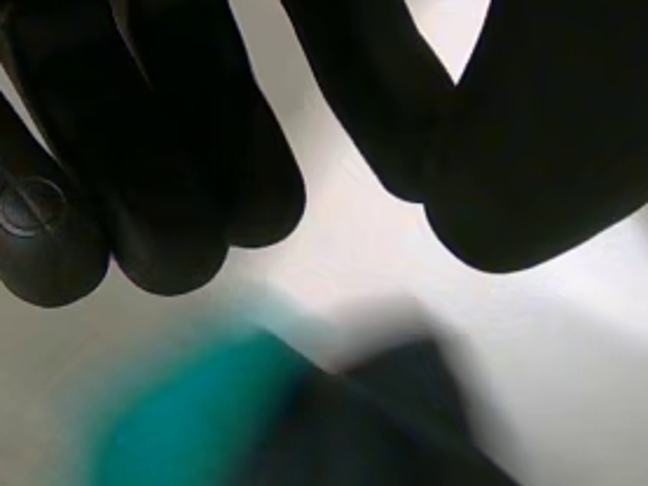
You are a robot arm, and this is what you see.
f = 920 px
Q: Could you estimate how far the spot at pixel (405, 258) is from the camera?
A: 45.0 centimeters.
Q: Could you estimate how far the spot at pixel (588, 316) is from the camera?
A: 33.5 centimeters.
Q: Could you estimate how far the spot at pixel (583, 417) is from the camera?
A: 31.3 centimeters.
Q: Could you estimate how far the spot at pixel (288, 276) is from the camera?
A: 53.4 centimeters.
